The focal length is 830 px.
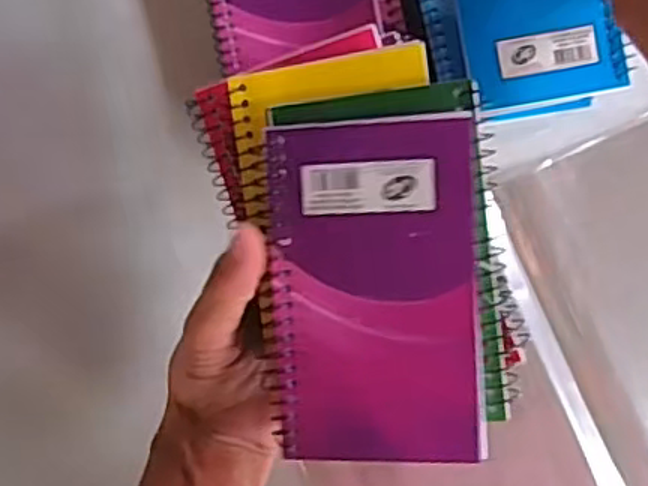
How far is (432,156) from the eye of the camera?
0.308m

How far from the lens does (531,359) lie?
456mm

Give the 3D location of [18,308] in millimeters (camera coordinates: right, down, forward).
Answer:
(-164, 36, 463)

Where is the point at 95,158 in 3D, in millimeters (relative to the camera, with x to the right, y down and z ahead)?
(-122, -45, 464)

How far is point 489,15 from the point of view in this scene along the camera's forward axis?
424 millimetres

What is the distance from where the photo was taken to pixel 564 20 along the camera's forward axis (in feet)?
1.389

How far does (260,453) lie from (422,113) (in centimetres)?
16.4

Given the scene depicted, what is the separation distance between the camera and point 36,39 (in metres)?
0.465

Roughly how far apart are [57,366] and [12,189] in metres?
0.099

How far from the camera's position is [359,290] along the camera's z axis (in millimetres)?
320

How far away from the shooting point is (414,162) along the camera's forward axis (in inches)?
12.21

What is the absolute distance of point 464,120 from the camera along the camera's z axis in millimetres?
307

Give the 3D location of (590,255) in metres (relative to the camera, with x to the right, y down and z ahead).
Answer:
(0.149, 0.008, 0.455)

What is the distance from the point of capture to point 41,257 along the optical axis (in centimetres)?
46.1
